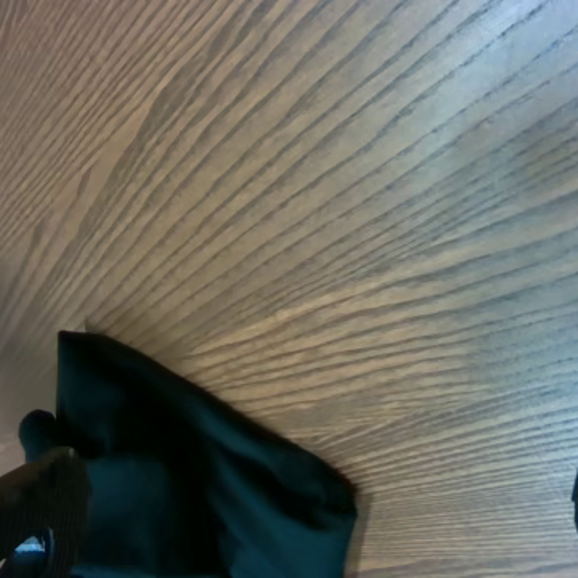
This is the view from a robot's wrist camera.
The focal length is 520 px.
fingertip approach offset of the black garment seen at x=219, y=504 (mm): 188
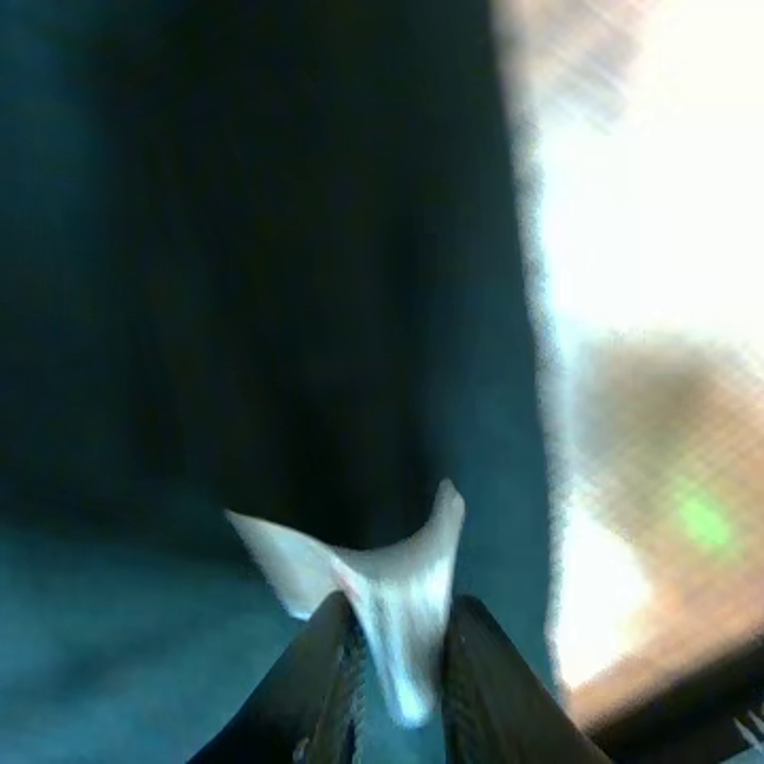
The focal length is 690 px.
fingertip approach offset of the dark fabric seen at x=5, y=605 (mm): 35
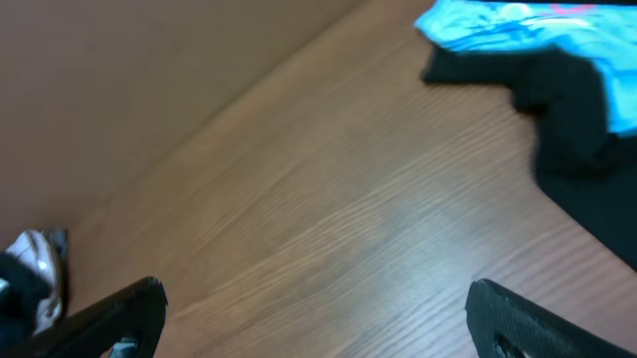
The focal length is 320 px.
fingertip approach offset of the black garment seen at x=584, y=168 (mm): 245
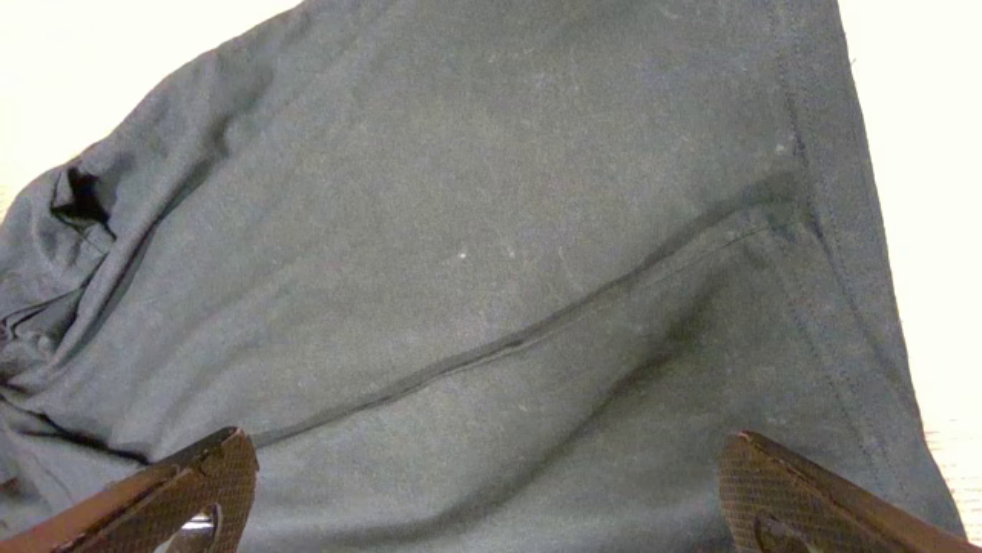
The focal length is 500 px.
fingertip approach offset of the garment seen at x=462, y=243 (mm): 153
